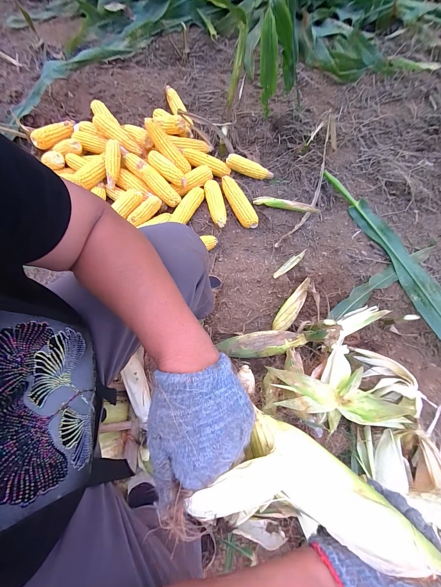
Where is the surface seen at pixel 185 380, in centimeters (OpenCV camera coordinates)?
(-3.1, 7.6, 21.1)

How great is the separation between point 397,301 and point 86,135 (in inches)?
50.03

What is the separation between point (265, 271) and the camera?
0.798 metres

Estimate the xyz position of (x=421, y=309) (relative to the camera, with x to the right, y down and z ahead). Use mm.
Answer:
(639, 51, 772)

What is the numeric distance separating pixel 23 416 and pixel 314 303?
28.81 inches

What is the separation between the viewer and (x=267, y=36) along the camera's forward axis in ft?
2.327

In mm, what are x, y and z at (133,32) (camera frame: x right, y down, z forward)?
(-401, -1212, 1123)

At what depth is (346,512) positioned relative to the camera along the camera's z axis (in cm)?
24.5

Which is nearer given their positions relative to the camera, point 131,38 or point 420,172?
point 420,172

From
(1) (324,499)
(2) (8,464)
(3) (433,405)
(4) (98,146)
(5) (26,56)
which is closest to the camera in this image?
(2) (8,464)

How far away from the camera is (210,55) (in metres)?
1.173

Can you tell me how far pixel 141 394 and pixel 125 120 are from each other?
1076 mm

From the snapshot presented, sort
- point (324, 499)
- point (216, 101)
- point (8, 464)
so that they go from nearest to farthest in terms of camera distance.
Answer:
point (8, 464), point (324, 499), point (216, 101)

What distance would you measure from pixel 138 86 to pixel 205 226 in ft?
2.360

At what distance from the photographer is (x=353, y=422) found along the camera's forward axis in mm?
663

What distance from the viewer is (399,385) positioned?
0.672 m

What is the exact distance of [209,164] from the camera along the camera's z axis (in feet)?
2.880

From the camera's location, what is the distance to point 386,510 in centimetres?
24.6

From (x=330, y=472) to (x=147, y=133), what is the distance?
3.374ft

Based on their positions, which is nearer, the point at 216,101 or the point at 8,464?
the point at 8,464

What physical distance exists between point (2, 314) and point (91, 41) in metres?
1.691

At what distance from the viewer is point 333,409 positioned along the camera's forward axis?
0.625 meters

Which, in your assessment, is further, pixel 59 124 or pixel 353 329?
pixel 59 124
